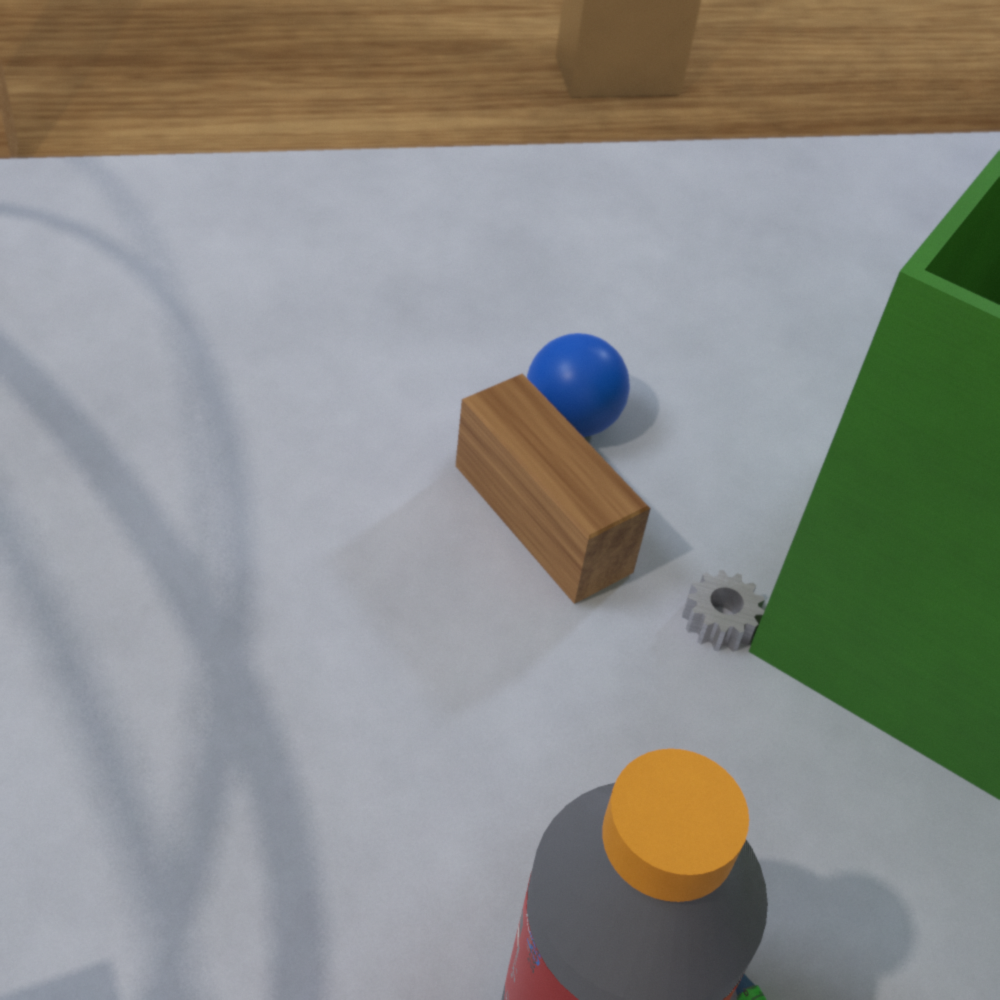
**Question:** Jaw opening for the gear? Tell me briefly.
**Answer:** Close to 2.6 centimeters.

**Question:** Say which is nearer to the lens: the block or the bottle. Tell me briefly.
**Answer:** Going with the bottle.

**Question:** Give your best guess for how wide the ball is. Tell me briefly.
**Answer:** Close to 3.8 centimeters.

**Question:** How far is the gear at (717, 621) to the block at (550, 487)? Tell me briefly.
**Answer:** I'd say 7.3 centimeters.

**Question:** Q: distance between the bottle at (643, 890) and the ball at (582, 380)? Tell me briefly.
**Answer:** 24.7 centimeters

